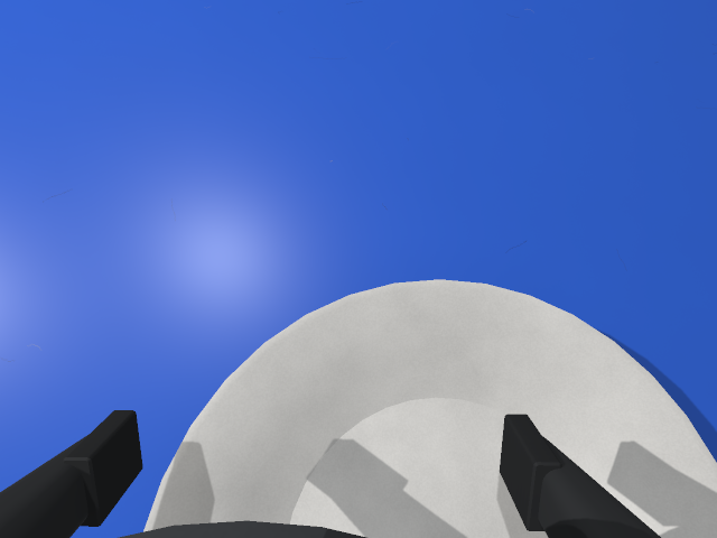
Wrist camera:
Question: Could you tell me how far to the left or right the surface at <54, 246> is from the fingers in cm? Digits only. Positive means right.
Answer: -12.3

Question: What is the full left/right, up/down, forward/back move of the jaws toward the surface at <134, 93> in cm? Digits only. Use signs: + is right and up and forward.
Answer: -10.1, 11.3, 11.6

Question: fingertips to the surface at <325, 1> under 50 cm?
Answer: yep

